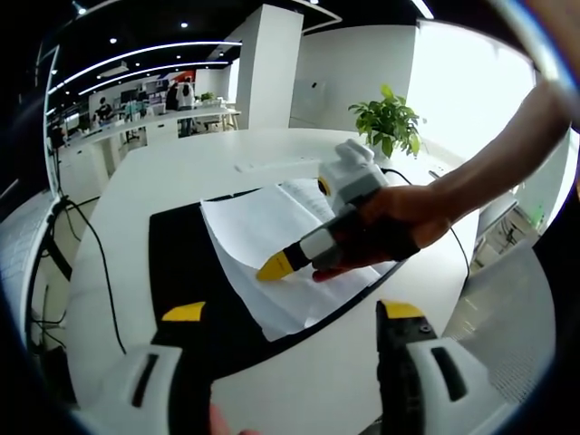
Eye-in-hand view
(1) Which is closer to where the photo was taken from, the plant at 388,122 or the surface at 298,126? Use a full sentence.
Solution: From the camera's viewpoint, the closer of the plant at 388,122 and the surface at 298,126 is the plant at 388,122.
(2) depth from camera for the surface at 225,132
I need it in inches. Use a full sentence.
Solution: Relative to the camera, the surface at 225,132 sits at a depth of 36.4 inches.
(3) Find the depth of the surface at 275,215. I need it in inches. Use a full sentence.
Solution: The surface at 275,215 sits 13.6 inches from the camera.
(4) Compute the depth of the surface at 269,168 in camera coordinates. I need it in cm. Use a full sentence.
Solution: Looking through the camera, the surface at 269,168 is about 54.3 centimeters away.
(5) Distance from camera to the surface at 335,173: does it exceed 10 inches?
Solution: no
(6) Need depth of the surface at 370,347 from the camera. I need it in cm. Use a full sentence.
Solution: Seen from the camera, the surface at 370,347 lies at a depth of 16.9 centimeters.
